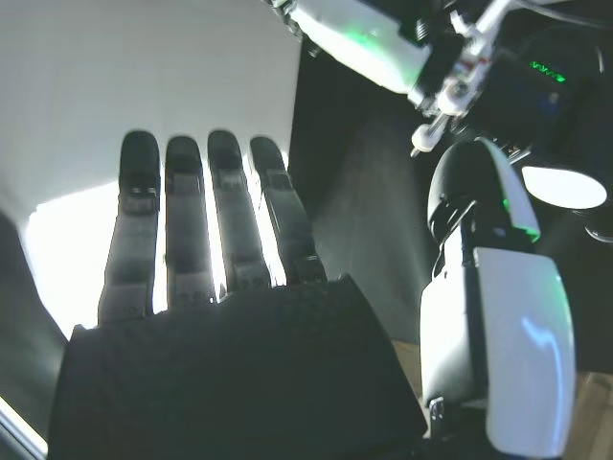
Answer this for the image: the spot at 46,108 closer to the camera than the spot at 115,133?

Yes

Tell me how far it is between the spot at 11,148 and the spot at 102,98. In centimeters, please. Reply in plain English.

Looks like 15.7 cm.

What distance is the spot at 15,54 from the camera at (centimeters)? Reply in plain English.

40.1 cm, roughly.

